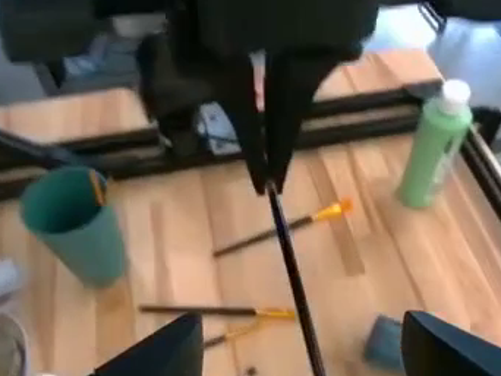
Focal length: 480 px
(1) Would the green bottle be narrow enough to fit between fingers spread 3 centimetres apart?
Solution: No.
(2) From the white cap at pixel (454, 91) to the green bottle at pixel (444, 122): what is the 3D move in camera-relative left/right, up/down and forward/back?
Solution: Left by 0.5 centimetres, down by 2.7 centimetres and forward by 1.4 centimetres.
